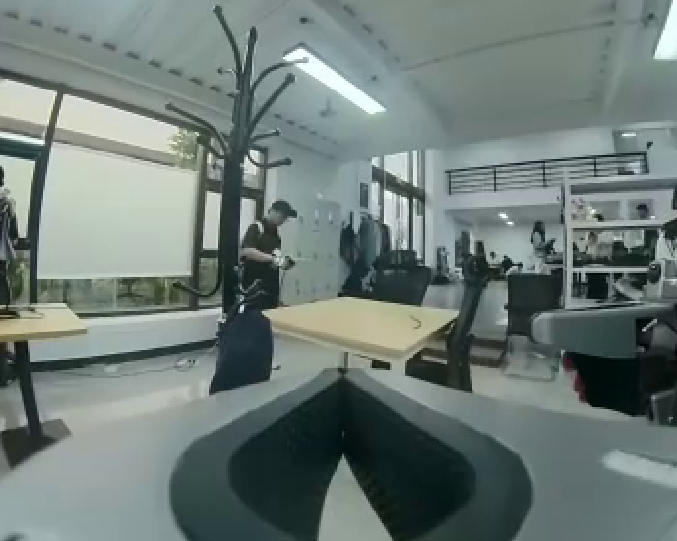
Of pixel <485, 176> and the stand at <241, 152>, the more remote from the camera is pixel <485, 176>.
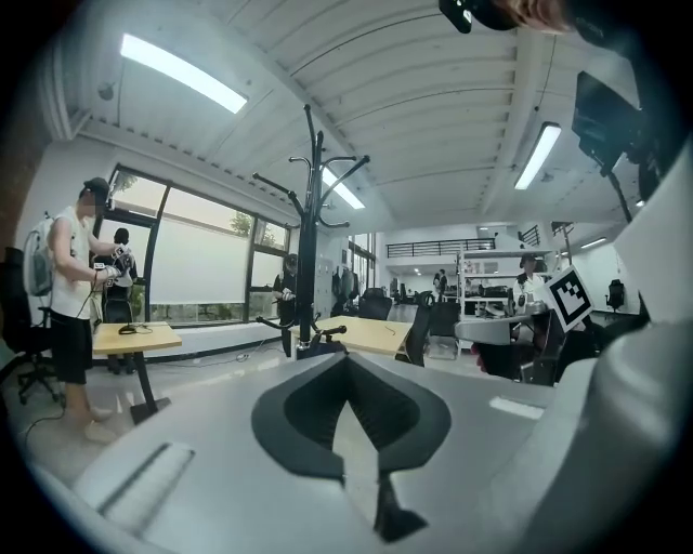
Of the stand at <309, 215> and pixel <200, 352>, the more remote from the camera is pixel <200, 352>.
